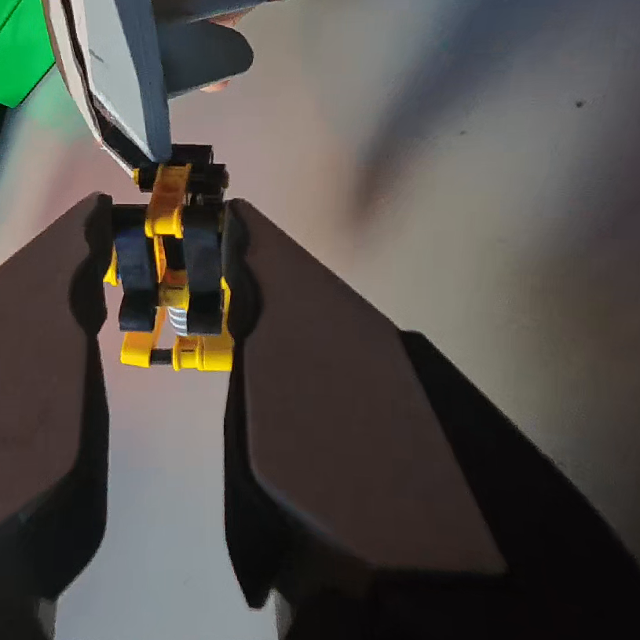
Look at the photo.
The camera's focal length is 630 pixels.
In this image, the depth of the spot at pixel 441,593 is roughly sixty-nine millimetres.
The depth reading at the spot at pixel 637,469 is one hundred thirty-three millimetres.
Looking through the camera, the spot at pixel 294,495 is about seventy-three millimetres away.
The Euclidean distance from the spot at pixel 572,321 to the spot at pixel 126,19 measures one hundred twenty millimetres.
